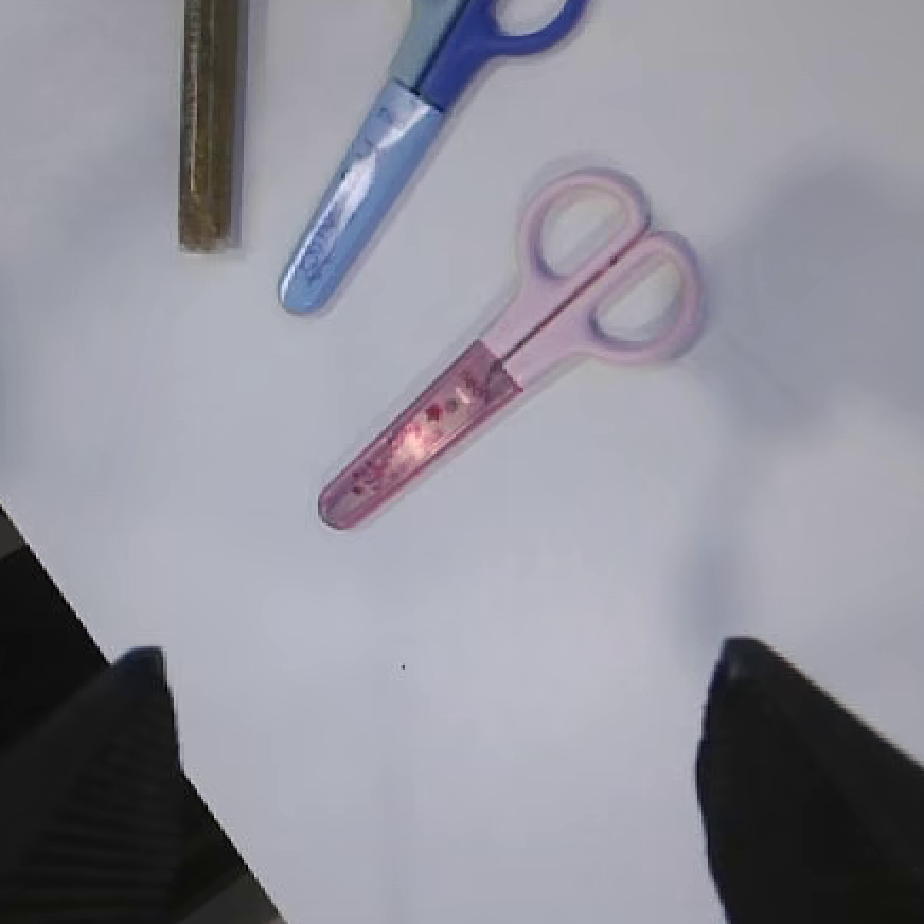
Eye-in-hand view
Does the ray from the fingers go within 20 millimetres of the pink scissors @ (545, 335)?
no
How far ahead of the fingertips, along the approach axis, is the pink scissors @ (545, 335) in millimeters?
162 millimetres
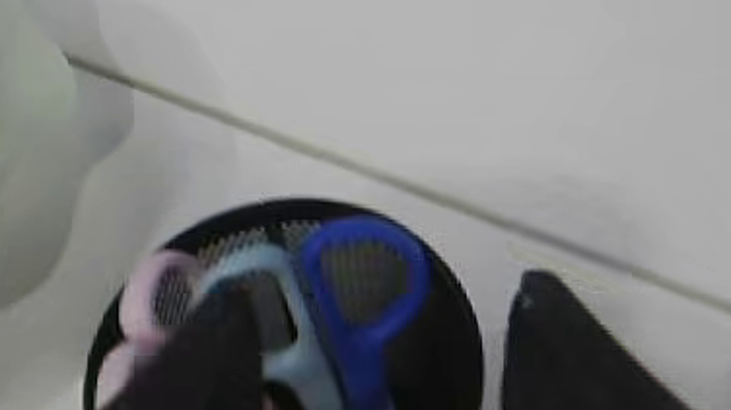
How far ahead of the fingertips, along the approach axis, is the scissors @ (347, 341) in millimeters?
61 millimetres
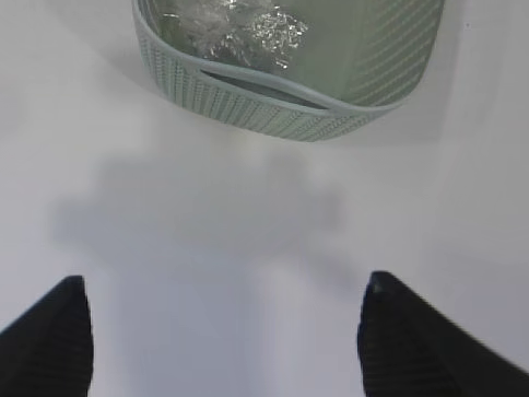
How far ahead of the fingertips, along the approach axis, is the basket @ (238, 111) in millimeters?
176 millimetres
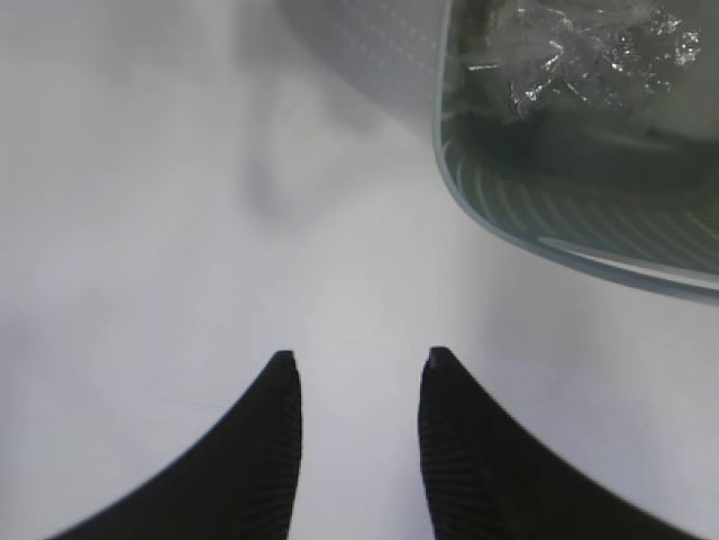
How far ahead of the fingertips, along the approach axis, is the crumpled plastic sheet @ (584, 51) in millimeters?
115 millimetres
